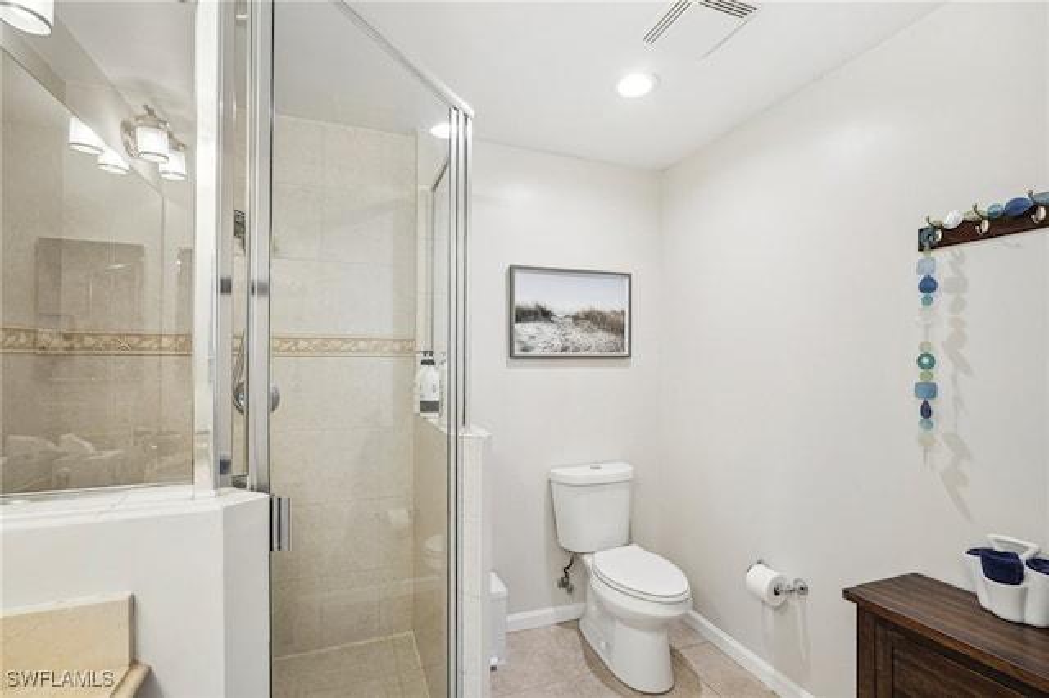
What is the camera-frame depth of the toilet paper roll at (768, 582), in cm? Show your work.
Edges: (745, 573), (786, 598)
Real span across the line of sight: about 17.9 cm
Span in pixels = sqrt((786 - 745)^2 + (598 - 573)^2) = 48 px
Focal length: about 500 px
Depth = focal length * real span / span in pixels = 500 * 17.9 / 48 = 186.5 cm
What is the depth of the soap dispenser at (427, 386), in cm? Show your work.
Edges: (428, 350), (428, 414)
Real span across the line of sight: about 19.6 cm
Span in pixels = 414 - 350 = 64 px
Depth = focal length * real span / span in pixels = 500 * 19.6 / 64 = 153.1 cm
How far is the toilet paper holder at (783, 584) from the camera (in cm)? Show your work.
Edges: (748, 567), (806, 594)
Real span across the line of sight: about 24.1 cm
Span in pixels = sqrt((806 - 748)^2 + (594 - 567)^2) = 64 px
Depth = focal length * real span / span in pixels = 500 * 24.1 / 64 = 188.3 cm
